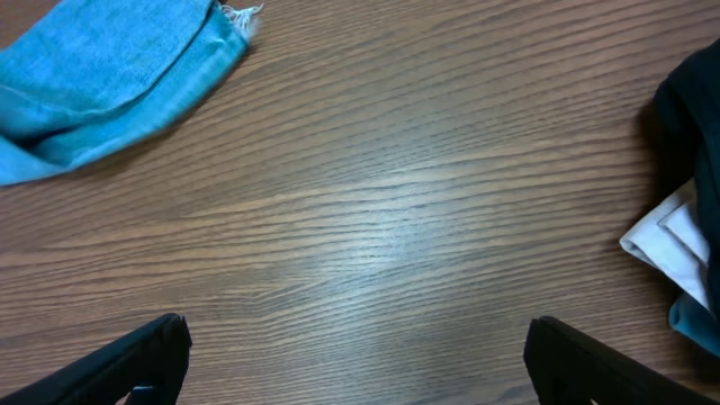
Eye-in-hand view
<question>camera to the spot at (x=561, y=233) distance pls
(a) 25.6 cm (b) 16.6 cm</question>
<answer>a</answer>
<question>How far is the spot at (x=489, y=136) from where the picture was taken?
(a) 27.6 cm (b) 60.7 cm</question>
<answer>a</answer>
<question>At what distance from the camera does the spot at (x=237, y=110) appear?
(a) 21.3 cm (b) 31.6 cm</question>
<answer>b</answer>
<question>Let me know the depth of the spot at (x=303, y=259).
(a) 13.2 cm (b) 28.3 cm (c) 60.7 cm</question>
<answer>b</answer>
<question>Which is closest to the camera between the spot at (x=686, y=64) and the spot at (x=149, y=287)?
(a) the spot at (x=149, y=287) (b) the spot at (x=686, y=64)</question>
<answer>b</answer>
